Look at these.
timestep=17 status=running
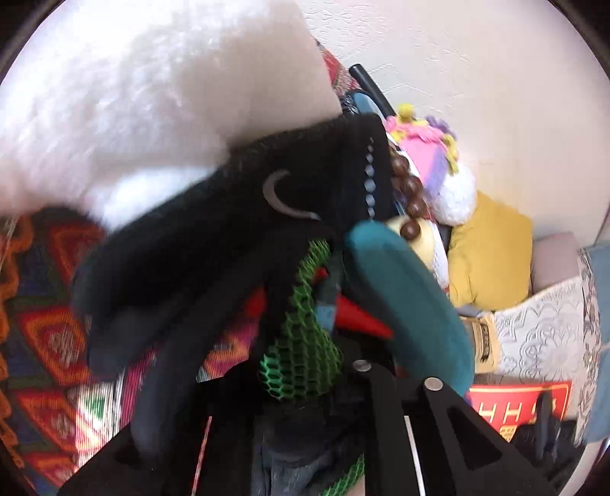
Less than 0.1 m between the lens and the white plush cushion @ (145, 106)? Yes.
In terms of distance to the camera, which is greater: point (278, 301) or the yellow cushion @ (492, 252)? The yellow cushion @ (492, 252) is more distant.
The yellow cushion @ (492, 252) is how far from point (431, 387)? approx 0.731 m
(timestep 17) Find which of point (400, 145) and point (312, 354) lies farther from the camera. Point (400, 145) sits farther back.
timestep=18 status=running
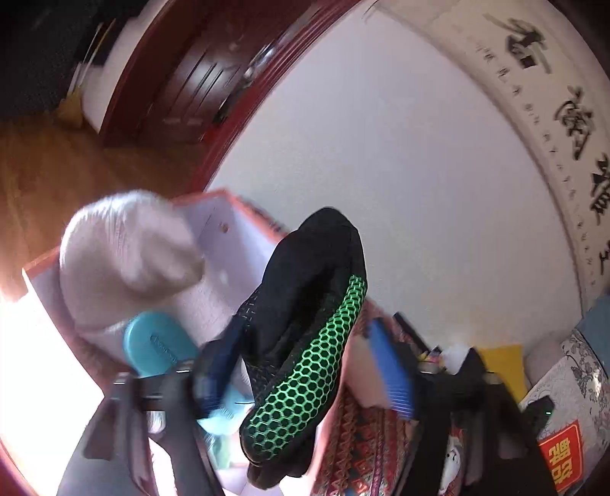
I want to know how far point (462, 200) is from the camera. Roughly 0.673 m.
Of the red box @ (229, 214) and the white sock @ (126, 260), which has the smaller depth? Going with the white sock.
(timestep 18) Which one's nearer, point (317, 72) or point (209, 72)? The closer one is point (317, 72).
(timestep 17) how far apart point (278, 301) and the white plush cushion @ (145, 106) About 0.078 m.
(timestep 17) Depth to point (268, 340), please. The camera is 0.077 m from point (268, 340).
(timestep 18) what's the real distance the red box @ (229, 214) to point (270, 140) It's about 0.480 m.
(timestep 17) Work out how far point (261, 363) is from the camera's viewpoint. Around 0.077 m.
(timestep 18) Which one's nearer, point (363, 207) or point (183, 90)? Point (363, 207) is closest.
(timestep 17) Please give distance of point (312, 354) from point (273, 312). Best guess: 0.020 m.
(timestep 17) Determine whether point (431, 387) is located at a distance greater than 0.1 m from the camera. No.
